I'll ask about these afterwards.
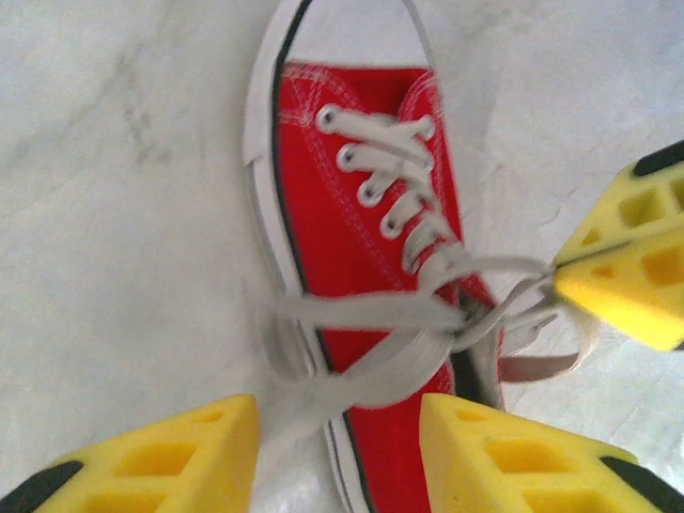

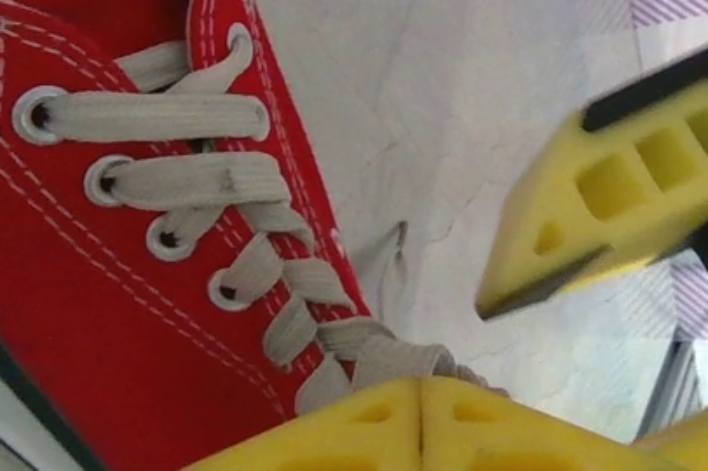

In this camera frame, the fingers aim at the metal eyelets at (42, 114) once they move up.
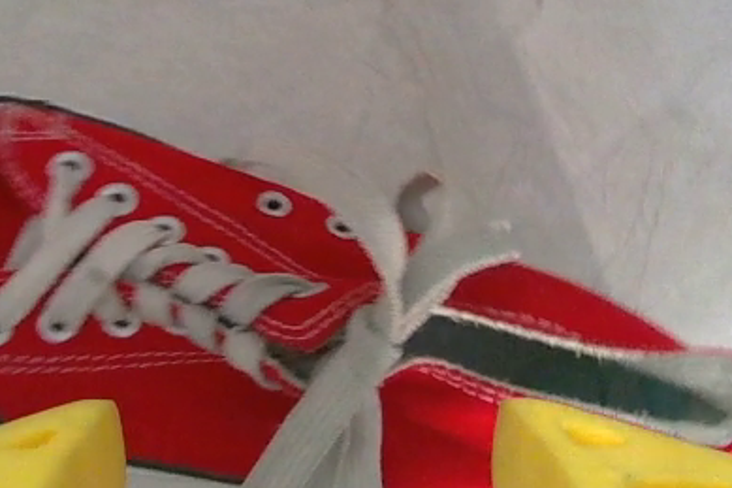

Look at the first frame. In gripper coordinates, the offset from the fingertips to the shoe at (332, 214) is 0 cm to the left, 2 cm up and 8 cm forward.
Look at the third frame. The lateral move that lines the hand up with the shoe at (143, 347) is 4 cm to the left.
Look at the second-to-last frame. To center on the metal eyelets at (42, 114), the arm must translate left.
